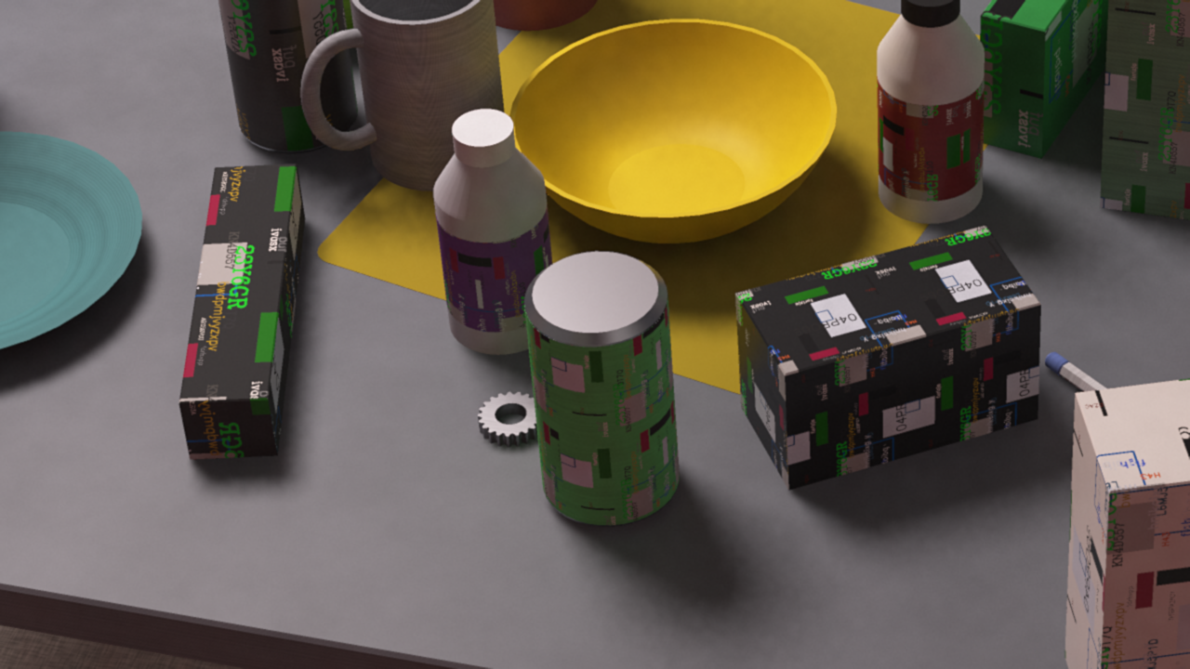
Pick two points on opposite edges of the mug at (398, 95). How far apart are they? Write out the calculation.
Actual span: about 10.8 cm
Endpoints: (301, 95), (502, 95)
Span in pixels = 502 - 301 = 201 px
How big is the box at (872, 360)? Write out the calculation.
Actual span: about 15.3 cm
Endpoints: (740, 397), (1041, 315)
Span in pixels = sqrt((1041 - 740)^2 + (397 - 315)^2) = 312 px
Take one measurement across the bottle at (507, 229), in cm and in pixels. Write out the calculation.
Actual span: about 5.5 cm
Endpoints: (439, 238), (549, 225)
Span in pixels = sqrt((549 - 439)^2 + (238 - 225)^2) = 111 px
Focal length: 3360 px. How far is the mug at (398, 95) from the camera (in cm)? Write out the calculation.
Depth = focal length * actual span / span in pixels = 3360 * 10.8 / 201 = 180.5 cm
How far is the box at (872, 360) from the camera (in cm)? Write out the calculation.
Depth = focal length * actual span / span in pixels = 3360 * 15.3 / 312 = 164.8 cm
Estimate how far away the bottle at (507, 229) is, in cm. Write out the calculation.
Depth = focal length * actual span / span in pixels = 3360 * 5.5 / 111 = 166.5 cm
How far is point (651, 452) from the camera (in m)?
1.572
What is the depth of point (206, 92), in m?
1.885
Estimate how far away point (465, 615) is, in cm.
156.0
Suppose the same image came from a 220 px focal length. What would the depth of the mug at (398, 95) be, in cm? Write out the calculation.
Depth = focal length * actual span / span in pixels = 220 * 10.8 / 201 = 11.8 cm
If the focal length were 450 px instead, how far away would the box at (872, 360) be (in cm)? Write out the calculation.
Depth = focal length * actual span / span in pixels = 450 * 15.3 / 312 = 22.1 cm
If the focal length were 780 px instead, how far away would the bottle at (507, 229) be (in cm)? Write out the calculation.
Depth = focal length * actual span / span in pixels = 780 * 5.5 / 111 = 38.6 cm
